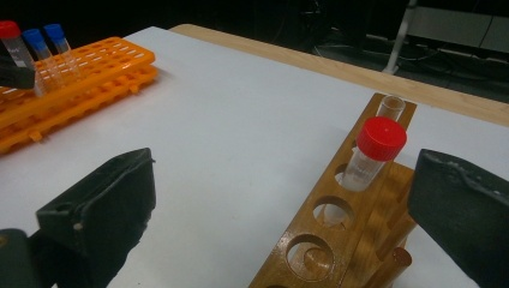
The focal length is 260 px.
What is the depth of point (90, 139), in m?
0.33
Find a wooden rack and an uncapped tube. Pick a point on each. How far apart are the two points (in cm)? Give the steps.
Wooden rack: at (335, 239), depth: about 13.3 cm
Uncapped tube: at (391, 107), depth: about 17.2 cm
Offset in the image plane: about 8.8 cm
Depth offset = 17.2 - 13.3 = 3.9 cm
Distance = sqrt(offset in the image plane^2 + depth offset^2) = sqrt(8.8^2 + 3.9^2) = 9.6 cm
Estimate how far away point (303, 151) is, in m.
0.30
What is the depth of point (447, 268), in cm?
20.0
